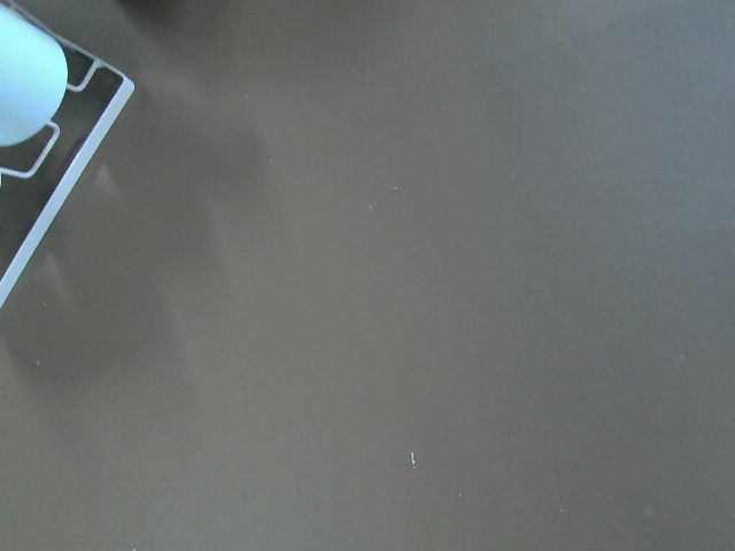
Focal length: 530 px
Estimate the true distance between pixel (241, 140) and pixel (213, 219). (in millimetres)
61 mm
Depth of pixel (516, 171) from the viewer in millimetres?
380 mm
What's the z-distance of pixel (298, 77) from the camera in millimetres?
387 mm
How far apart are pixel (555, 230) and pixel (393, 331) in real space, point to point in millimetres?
135 mm
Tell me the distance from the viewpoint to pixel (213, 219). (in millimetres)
385 mm
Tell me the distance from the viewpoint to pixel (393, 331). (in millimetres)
379 mm
